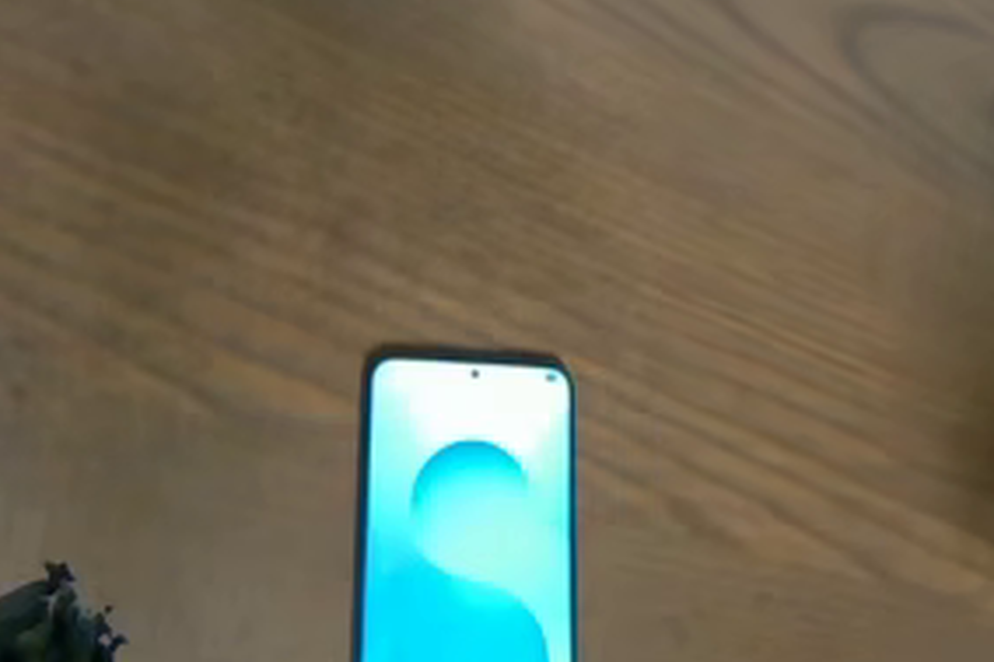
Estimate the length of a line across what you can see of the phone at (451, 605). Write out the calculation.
Real span ≈ 7.4 cm
Edges: (358, 605), (575, 605)
Apparent span = 575 - 358 = 217 px
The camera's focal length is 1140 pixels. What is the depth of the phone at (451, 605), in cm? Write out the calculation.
Depth = focal length × real span / apparent span = 1140 × 7.4 / 217 = 38.9 cm
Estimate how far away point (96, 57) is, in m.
0.361
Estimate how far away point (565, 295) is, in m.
0.429
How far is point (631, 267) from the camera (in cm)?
44.7
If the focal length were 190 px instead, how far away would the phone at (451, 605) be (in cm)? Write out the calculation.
Depth = focal length × real span / apparent span = 190 × 7.4 / 217 = 6.5 cm
